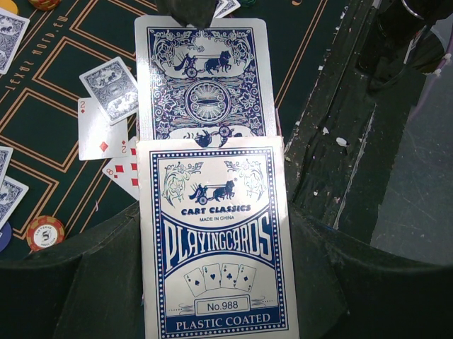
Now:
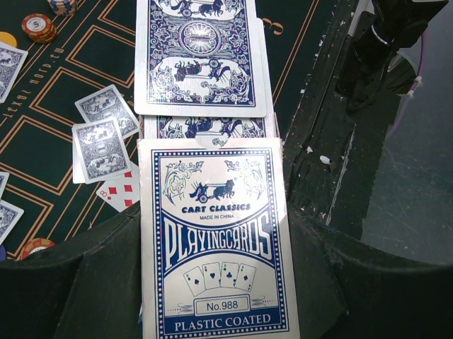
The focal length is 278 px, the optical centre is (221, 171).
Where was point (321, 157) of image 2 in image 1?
[338, 139]
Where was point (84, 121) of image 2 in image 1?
[89, 96]
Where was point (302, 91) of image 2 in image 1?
[320, 68]
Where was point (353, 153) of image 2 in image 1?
[372, 136]
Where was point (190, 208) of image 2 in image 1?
moved
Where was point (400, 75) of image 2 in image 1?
[428, 52]
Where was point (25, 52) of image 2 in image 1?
[27, 20]
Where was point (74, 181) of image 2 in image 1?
[80, 158]
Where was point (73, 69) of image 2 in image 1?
[77, 39]
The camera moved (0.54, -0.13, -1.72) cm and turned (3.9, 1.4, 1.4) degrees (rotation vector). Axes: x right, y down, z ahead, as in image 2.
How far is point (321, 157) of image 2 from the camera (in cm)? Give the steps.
Match in image 1: (338, 139)
Lens distortion: small
With the camera's turn undone = (338, 139) rotated by (-3.9, -1.4, -1.4) degrees = (329, 156)
Disparity in x = 329 − 321 = 8 px, too small to triangulate
Depth by eye ≈ 43.8 cm
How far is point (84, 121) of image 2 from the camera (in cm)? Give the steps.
Match in image 1: (89, 96)
Lens distortion: small
With the camera's turn undone = (89, 96) rotated by (-3.9, -1.4, -1.4) degrees = (81, 118)
Disparity in x = 81 − 84 = -3 px, too small to triangulate
Depth by eye ≈ 39.5 cm
